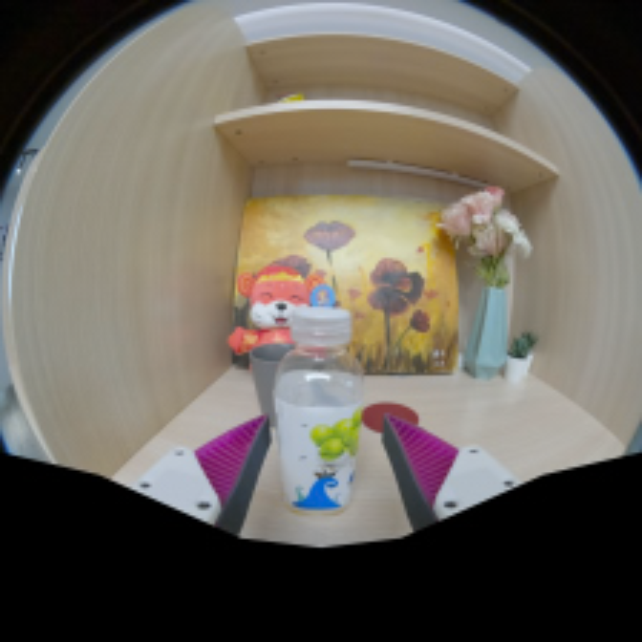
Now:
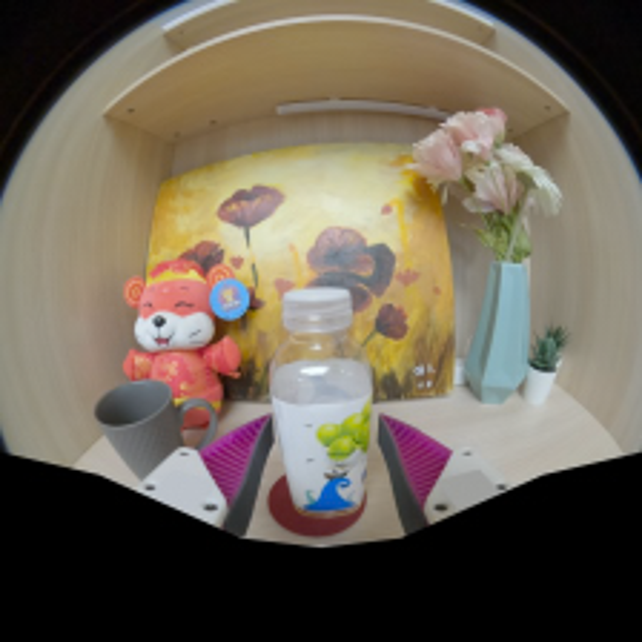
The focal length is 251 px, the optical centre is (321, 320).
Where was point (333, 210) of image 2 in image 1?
[387, 247]
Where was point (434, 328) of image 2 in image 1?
[445, 327]
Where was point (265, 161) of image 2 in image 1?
[339, 203]
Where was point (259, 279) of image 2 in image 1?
[337, 287]
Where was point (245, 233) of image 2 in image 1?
[327, 254]
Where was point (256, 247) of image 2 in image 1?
[336, 265]
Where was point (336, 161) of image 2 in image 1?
[389, 212]
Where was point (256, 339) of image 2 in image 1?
hidden
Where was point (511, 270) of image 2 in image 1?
[495, 293]
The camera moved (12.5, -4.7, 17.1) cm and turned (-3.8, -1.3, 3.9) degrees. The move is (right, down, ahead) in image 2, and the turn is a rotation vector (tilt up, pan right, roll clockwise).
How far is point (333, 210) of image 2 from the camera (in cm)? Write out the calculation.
Same point in image 1: (387, 247)
Lens distortion: too large to triangulate
Depth: about 33.0 cm
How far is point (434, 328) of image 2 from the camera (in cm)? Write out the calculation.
Same point in image 1: (445, 327)
Lens distortion: too large to triangulate
Depth: about 32.5 cm
